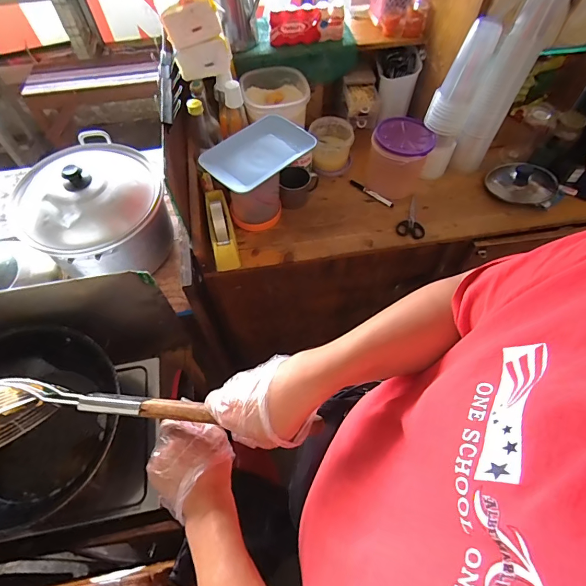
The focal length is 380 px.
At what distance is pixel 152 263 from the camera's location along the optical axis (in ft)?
3.137

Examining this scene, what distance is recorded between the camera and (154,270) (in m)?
0.977

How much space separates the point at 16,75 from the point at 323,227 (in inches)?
92.24

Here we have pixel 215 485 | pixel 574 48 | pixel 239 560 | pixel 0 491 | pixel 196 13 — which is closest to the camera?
pixel 239 560

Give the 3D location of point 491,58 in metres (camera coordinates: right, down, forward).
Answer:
(0.421, -0.496, 0.806)

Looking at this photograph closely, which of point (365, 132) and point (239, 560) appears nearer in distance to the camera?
point (239, 560)

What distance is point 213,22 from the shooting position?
2.348 ft

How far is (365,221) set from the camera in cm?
95.2

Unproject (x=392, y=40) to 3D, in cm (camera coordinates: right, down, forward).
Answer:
(26.1, -66.1, 99.9)

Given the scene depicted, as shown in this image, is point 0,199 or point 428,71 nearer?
point 428,71

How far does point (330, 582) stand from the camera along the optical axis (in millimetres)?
321

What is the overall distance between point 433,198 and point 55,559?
112.2cm

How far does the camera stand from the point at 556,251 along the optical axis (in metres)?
0.319

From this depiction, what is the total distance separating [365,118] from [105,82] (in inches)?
65.81

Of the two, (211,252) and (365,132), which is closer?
(211,252)

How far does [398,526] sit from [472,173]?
973 mm

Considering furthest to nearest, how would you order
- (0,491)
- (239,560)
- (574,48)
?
(574,48), (0,491), (239,560)

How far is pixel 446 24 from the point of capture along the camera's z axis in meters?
0.876

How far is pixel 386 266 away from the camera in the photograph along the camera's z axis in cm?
101.3

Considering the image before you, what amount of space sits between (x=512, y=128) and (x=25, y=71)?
2582 millimetres

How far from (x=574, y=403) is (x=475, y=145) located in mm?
925

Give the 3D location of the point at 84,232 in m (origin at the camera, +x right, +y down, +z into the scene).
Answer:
(-0.439, -0.128, 0.800)

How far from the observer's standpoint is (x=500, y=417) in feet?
0.826
